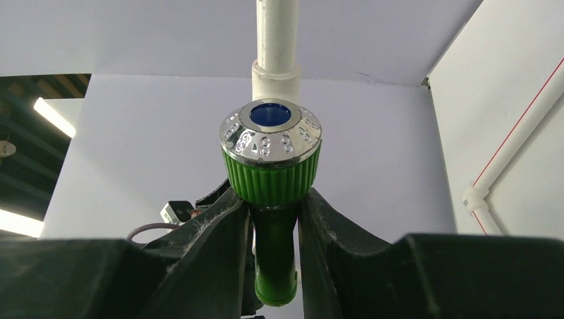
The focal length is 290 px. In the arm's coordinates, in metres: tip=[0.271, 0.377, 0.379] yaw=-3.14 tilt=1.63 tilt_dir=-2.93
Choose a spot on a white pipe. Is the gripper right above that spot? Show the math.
White pipe: at (275, 66)
Going straight down, the gripper lands: right of the image
Gap right in the image: about 0.082 m (measured parallel to the ground, though from here the point appears left of the landing spot)
Gap up in the image: about -0.006 m
Image right, in the arm's axes = (cos(yaw), sin(yaw)) = (cos(-3.14), sin(-3.14)) = (-1.000, -0.002)
Image up, in the arm's axes = (-sin(yaw), cos(yaw)) = (0.002, -1.000)
Move = gap right * image right + gap up * image up = 0.082 * (-1.000, -0.002) + (-0.006) * (0.002, -1.000) = (-0.082, 0.006) m
Goal = tip + move = (0.271, 0.377) + (-0.082, 0.006) = (0.189, 0.383) m
Distance to move = sqrt((-0.082)^2 + 0.006^2) = 0.082 m
Lined up (within 0.02 m)? 0.082 >= 0.02, so no
